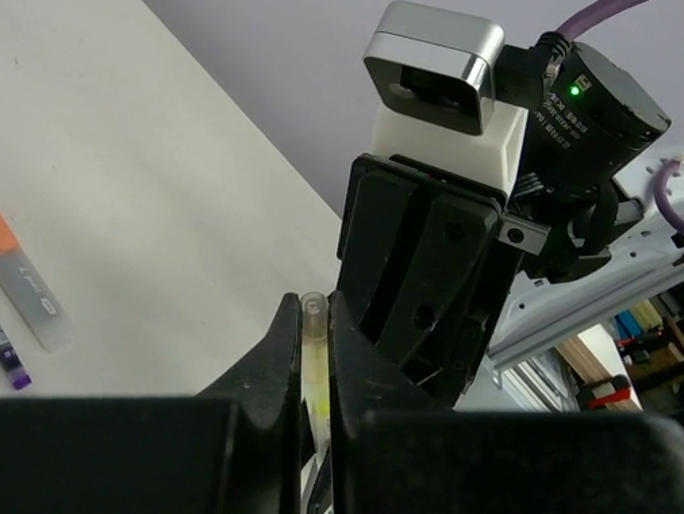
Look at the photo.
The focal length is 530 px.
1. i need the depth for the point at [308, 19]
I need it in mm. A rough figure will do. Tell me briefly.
It's about 725 millimetres away.
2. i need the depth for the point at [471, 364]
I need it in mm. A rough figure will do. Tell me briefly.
It's about 227 millimetres away.
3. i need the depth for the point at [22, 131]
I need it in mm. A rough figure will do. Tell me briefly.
It's about 420 millimetres away.
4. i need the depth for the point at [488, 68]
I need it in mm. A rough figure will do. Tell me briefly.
It's about 164 millimetres away.
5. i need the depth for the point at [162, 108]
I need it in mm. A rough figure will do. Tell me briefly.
It's about 593 millimetres away.
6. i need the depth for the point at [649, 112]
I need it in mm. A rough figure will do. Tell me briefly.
It's about 227 millimetres away.
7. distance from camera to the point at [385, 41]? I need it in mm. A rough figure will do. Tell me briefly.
I'd say 172 millimetres.
